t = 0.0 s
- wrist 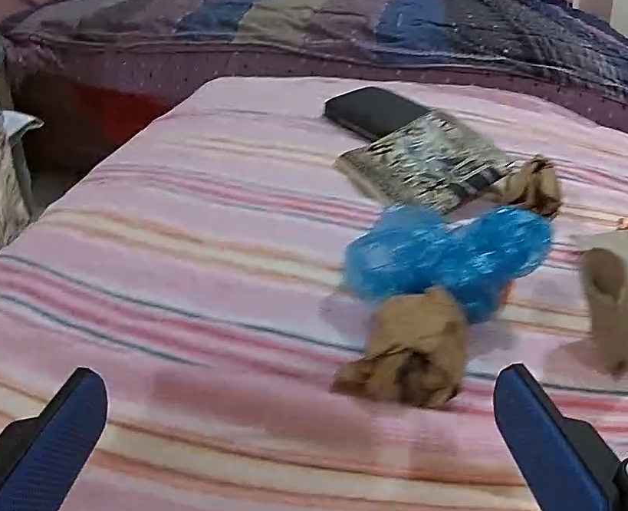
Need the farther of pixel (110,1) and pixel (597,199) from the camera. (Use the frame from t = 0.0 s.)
pixel (110,1)
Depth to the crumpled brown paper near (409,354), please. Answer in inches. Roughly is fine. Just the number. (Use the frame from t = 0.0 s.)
7
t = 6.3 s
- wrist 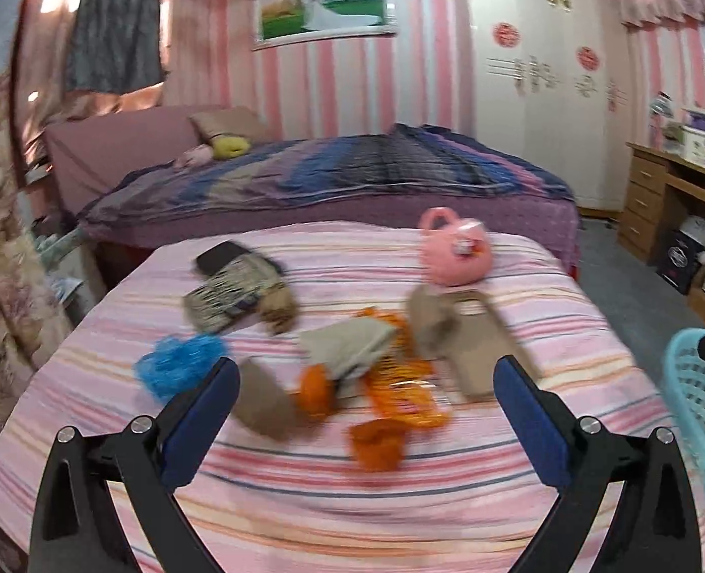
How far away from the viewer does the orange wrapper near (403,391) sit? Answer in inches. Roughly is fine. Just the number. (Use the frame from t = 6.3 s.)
9
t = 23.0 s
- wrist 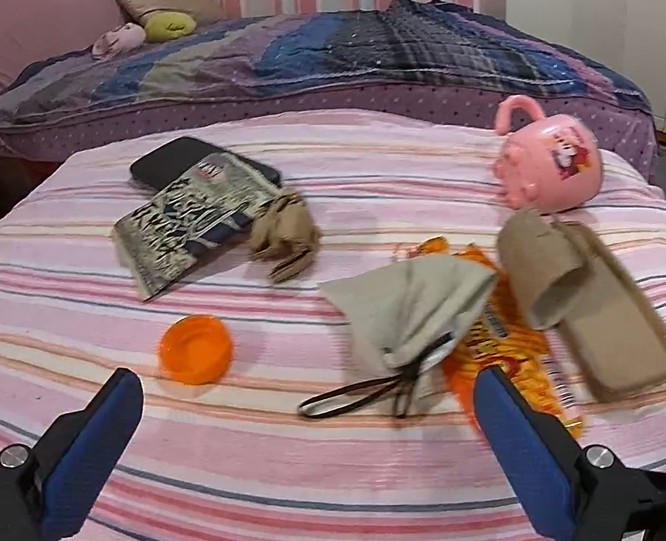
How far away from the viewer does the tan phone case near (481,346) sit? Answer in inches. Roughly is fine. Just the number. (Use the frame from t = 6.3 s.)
11
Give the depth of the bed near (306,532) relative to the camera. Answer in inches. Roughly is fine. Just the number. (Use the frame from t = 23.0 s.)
5
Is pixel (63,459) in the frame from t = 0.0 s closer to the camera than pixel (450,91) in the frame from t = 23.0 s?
yes
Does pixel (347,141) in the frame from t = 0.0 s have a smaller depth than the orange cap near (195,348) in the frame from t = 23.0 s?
no
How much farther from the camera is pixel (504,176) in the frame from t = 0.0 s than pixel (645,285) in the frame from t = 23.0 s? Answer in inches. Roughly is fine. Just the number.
4
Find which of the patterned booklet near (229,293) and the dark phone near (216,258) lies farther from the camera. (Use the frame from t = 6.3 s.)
dark phone
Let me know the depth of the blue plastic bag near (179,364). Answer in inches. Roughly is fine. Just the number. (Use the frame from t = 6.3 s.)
9
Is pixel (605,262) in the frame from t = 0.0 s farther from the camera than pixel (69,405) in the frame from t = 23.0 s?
yes
